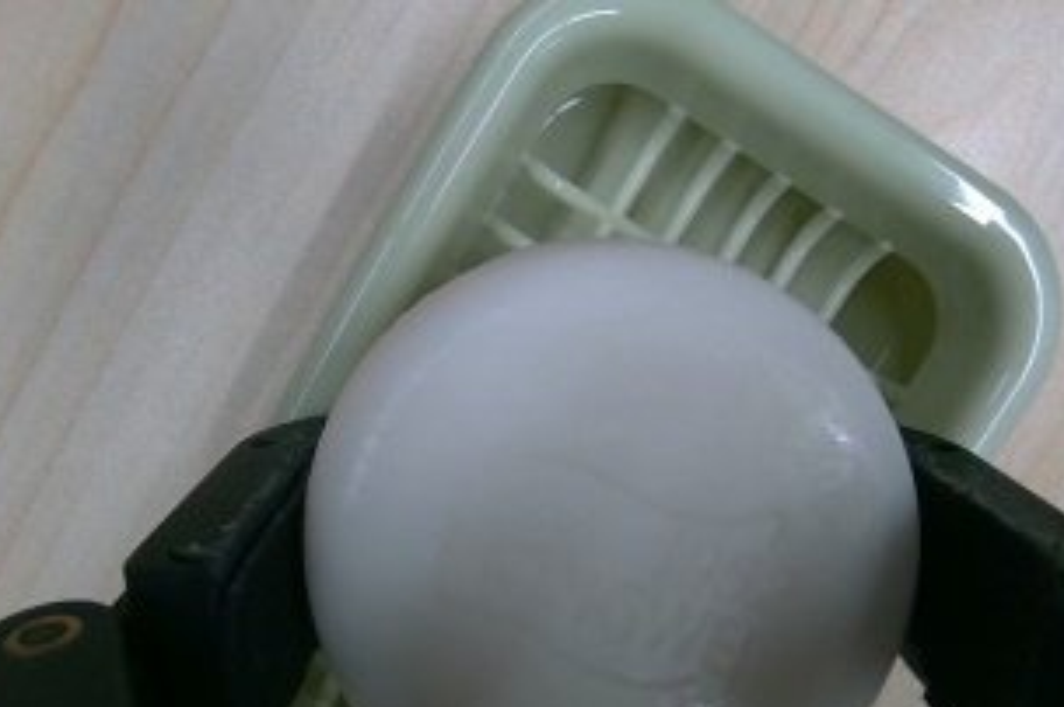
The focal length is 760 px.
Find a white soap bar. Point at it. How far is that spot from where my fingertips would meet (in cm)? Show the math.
Where the fingertips would meet: pixel (590, 470), depth ~ 11.4 cm
White soap bar: pixel (610, 537), depth ~ 7.2 cm
Ahead = object depth - fingertip depth = 7.2 - 11.4 = -4.2 cm
Right of the fingertips ~ -0.2 cm
Down from the fingertips ~ 0.4 cm
Distance = sqrt(ahead**2 + right**2 + down**2) = sqrt((-4.2)**2 + (-0.2)**2 + 0.4**2) = 4.2 cm
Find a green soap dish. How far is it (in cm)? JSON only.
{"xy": [645, 127], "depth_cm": 11.5}
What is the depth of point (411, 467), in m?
0.072
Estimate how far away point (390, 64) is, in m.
0.122
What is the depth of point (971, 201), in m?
0.097
